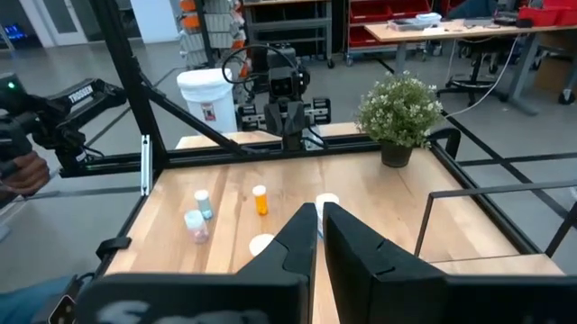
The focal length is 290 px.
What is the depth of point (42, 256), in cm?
163.5
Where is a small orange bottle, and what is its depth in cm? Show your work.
Location: (259, 190)
Opposite edges: (258, 185), (261, 215)
Size in pixels = √((261 − 258)² + (215 − 185)²) = 30 px
True size ≈ 6.4 cm
Distance from the camera = focal length × true size / size in pixels = 290 × 6.4 / 30 = 61.9 cm
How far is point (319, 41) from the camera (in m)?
4.410
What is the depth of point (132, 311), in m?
0.036
